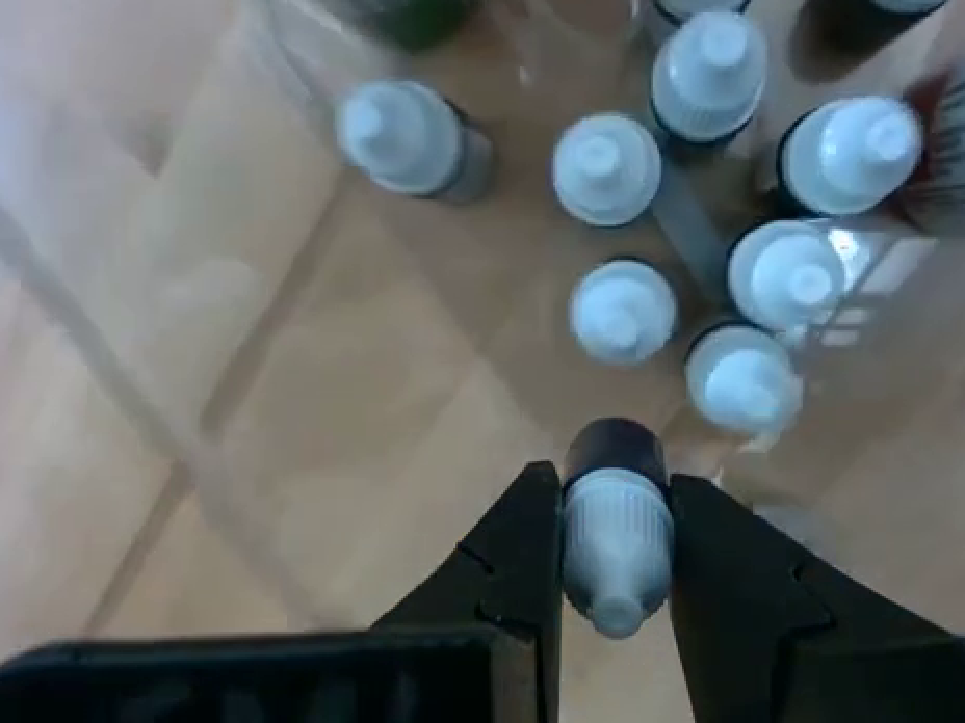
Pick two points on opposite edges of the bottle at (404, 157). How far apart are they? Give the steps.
True size ≈ 1.7 cm
Edges: (380, 186), (448, 105)
Size in the image = √((448 - 380)² + (186 - 105)²) = 106 px
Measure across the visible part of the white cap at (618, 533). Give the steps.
True size ≈ 2.3 cm
Edges: (615, 636), (621, 470)
Size in the image = √((621 - 615)² + (636 - 470)²) = 166 px
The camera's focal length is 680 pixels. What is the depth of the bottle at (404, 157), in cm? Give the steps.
Distance = focal length · true size / size in the image = 680 · 1.7 / 106 = 10.9 cm
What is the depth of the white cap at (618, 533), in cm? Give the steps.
Distance = focal length · true size / size in the image = 680 · 2.3 / 166 = 9.4 cm
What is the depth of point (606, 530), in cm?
8.7
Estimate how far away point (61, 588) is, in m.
0.19
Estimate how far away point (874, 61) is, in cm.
13.4
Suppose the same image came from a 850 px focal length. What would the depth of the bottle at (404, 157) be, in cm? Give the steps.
Distance = focal length · true size / size in the image = 850 · 1.7 / 106 = 13.6 cm
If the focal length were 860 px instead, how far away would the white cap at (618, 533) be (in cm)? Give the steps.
Distance = focal length · true size / size in the image = 860 · 2.3 / 166 = 11.9 cm
